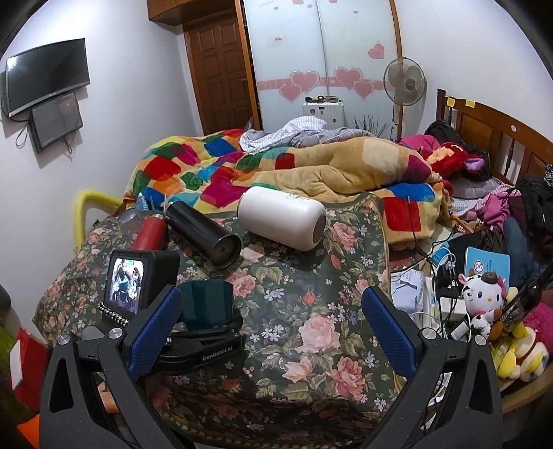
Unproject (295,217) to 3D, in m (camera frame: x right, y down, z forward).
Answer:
(0.038, -0.017, 0.313)

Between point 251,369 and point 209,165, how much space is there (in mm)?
930

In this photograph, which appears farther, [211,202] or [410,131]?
[410,131]

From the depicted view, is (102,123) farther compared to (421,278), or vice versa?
(102,123)

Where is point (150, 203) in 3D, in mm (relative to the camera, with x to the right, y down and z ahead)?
(-444, -93, 708)

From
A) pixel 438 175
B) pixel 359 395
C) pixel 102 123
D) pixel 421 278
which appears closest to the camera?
pixel 359 395

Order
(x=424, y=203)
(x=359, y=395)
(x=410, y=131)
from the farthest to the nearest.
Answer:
(x=410, y=131) → (x=424, y=203) → (x=359, y=395)

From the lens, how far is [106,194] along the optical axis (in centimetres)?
125.0

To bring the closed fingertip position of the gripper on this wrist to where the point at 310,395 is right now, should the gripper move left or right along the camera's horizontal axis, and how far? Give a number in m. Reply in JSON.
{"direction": "right", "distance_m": 0.046}

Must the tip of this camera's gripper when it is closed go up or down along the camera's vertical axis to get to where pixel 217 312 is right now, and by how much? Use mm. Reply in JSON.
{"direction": "down", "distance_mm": 62}

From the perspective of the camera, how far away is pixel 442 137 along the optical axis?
0.83 meters

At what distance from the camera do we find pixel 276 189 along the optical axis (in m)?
0.72

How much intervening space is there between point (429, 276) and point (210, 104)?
303.0cm

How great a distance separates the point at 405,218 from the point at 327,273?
1.169 ft

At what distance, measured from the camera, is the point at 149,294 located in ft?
0.44

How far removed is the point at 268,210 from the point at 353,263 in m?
0.18

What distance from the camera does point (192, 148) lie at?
3.245 ft

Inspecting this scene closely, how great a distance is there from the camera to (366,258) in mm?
387

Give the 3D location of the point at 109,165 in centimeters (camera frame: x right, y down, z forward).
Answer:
(-128.4, -50.1, 130.4)

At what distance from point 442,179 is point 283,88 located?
5.702 feet

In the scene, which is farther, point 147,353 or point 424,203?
point 424,203

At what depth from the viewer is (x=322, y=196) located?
0.62 m

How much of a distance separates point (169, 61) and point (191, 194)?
2433 millimetres

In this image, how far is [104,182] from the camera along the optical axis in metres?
1.27

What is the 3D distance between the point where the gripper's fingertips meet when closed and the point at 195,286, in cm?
14.2

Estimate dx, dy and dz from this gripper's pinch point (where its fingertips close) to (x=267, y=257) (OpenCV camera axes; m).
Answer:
(-0.005, 0.013, 0.230)

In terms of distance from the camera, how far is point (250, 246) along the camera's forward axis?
386 millimetres
